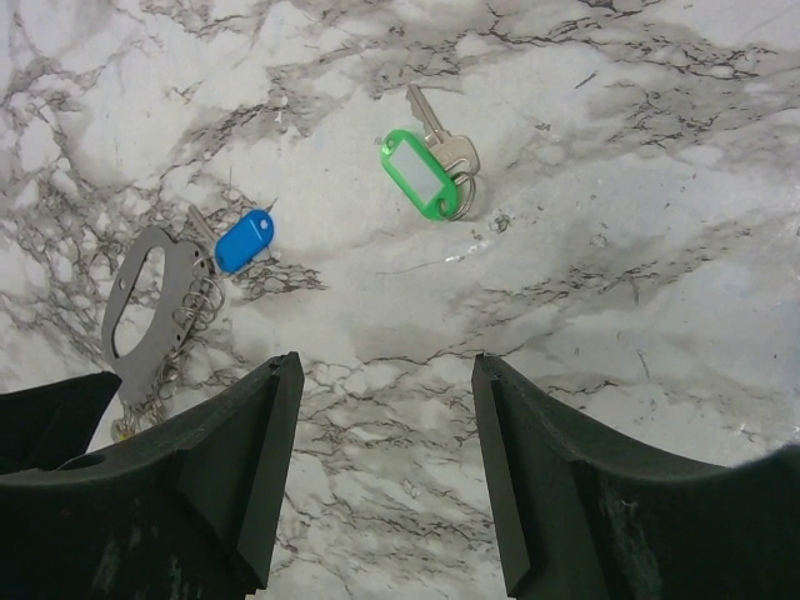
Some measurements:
Q: Which way must the blue key near column 251, row 234 move, left or right in the image, to line up with the gripper?
A: Right
Q: To place the green key near column 409, row 163 at the blue key near column 251, row 234, which direction across the image would it travel, left or right?
A: Left
Q: Does a forward translation of 70mm carry the gripper's fingertips past the point level with the green key near column 409, row 163?
A: No
